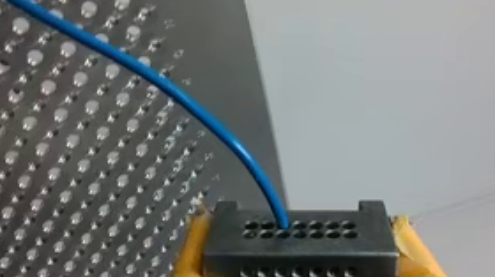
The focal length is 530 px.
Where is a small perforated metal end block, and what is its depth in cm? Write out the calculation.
Location: (333, 253)
Edges: (205, 245), (395, 245)
Size in the image = 395 - 205 = 190 px
Actual size ~ 4.0 cm
Distance = focal length * actual size / size in the image = 530 * 4.0 / 190 = 11.2 cm
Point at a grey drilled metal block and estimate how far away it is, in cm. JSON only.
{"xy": [68, 166], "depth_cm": 36.6}
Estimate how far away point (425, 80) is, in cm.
118.5
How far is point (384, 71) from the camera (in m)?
1.15
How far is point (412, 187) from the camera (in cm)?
133.7
